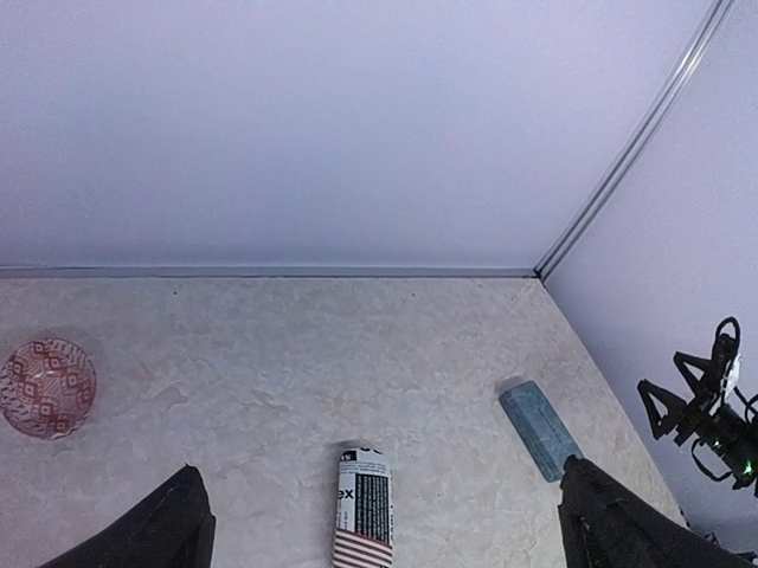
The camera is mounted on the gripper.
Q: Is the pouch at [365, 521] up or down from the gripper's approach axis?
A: down
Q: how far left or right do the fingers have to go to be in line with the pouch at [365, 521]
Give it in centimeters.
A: left: 1.6 centimeters
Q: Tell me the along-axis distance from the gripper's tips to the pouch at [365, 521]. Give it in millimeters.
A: 175 millimeters
